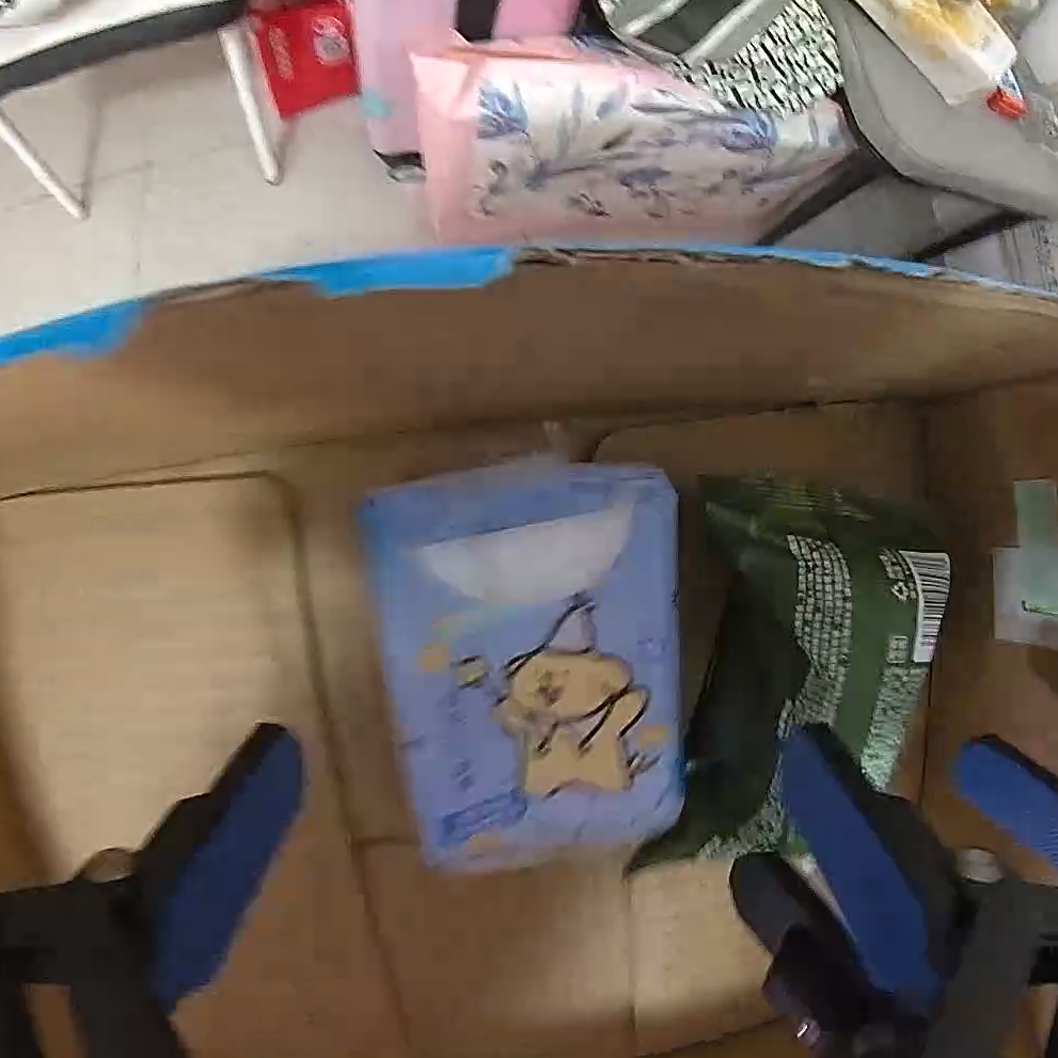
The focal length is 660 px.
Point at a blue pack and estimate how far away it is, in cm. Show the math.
Location: (525, 586)
Edges: (388, 685), (676, 637)
Span in pixels = √((676 − 388)² + (685 − 637)²) = 292 px
Actual span ≈ 6.7 cm
Depth = focal length × actual span ÷ span in pixels = 660 × 6.7 ÷ 292 = 15.1 cm
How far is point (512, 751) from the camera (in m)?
0.151
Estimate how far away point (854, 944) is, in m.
0.077
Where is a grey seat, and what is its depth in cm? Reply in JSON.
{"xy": [935, 177], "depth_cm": 54.4}
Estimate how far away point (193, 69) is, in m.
0.761
